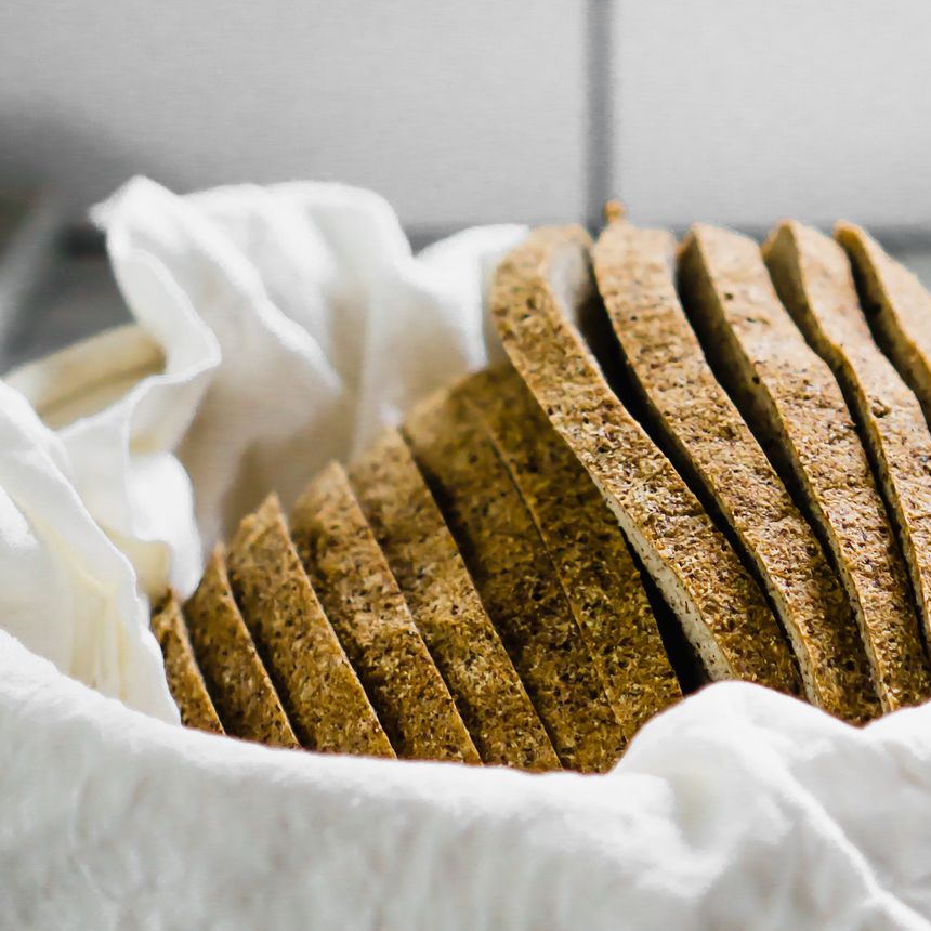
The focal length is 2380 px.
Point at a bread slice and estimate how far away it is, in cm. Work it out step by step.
Position in the image: (808, 444)
Endpoints: (703, 225), (925, 696)
Apparent size = √((925 - 703)² + (696 - 225)²) = 521 px
Real size ≈ 9.0 cm
Depth = focal length · real size / apparent size = 2380 · 9.0 / 521 = 41.1 cm
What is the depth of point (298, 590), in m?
0.425
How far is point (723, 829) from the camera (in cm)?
34.1
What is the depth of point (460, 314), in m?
0.521
